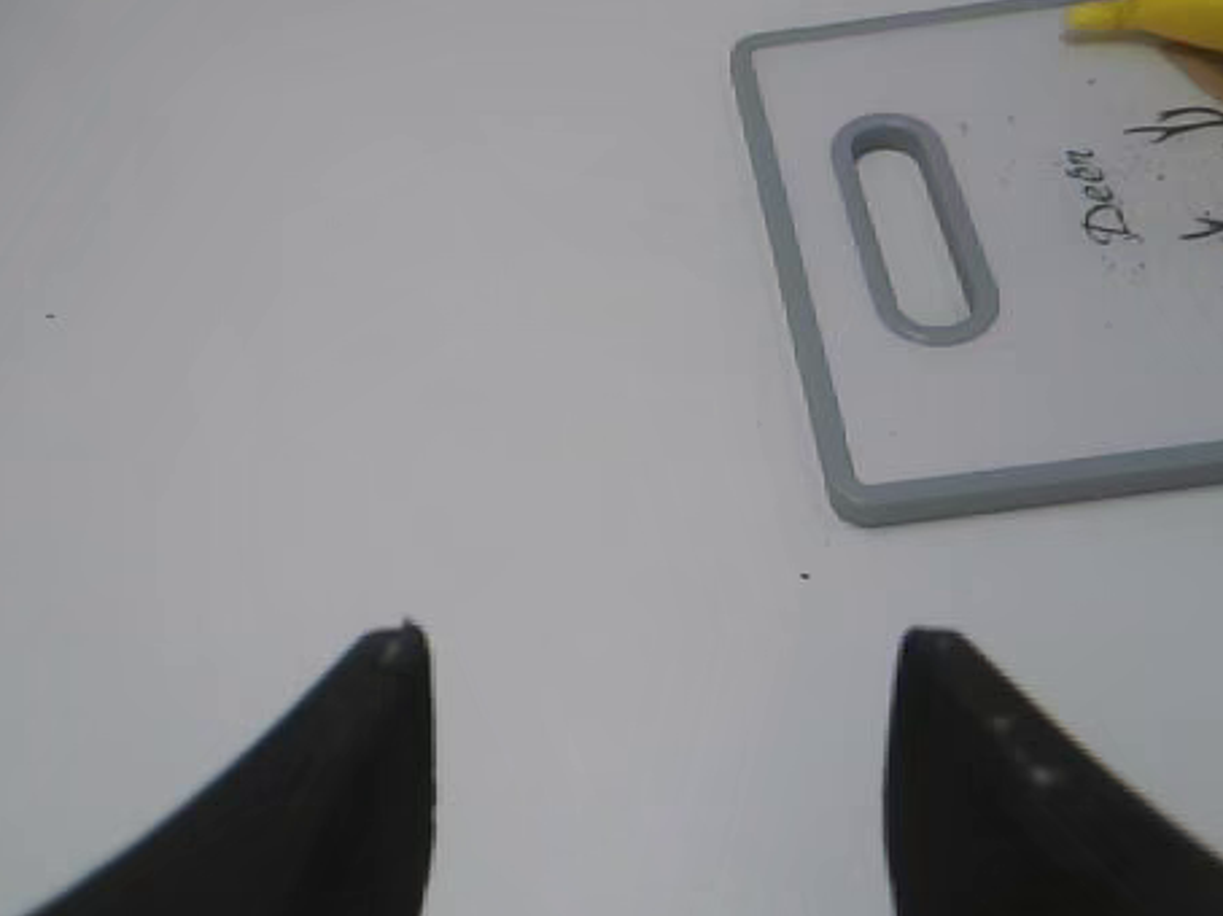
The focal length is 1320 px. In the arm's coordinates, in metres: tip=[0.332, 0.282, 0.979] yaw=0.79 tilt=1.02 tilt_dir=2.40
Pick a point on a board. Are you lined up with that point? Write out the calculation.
Board: at (1057, 478)
Where the gripper would land if it went straight down: below the picture
Gap right in the picture ≈ 0.106 m
Gap up in the picture ≈ 0.167 m
Picture right, in the arm's axes = (cos(yaw), sin(yaw)) = (cos(0.79), sin(0.79)) = (0.704, 0.710)
Picture up, in the arm's axes = (-sin(yaw), cos(yaw)) = (-0.710, 0.704)
Move = gap right · picture right + gap up · picture up = 0.106 · (0.704, 0.710) + 0.167 · (-0.710, 0.704) = (-0.044, 0.193) m
New position = tip + move = (0.332, 0.282) + (-0.044, 0.193) = (0.288, 0.475) m
Distance to move = √((-0.044)² + 0.193²) = 0.198 m
Lined up (within 0.02 m)? 0.198 ≥ 0.02, so no
